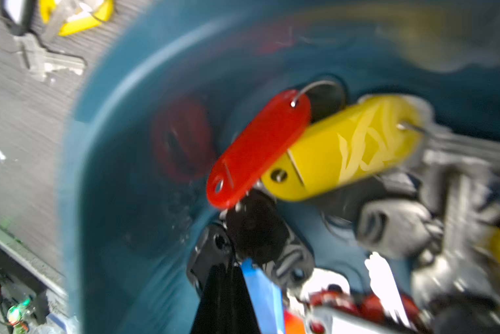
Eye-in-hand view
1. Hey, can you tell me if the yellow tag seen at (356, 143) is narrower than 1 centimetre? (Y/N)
N
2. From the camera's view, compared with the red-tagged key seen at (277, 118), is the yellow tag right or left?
Right
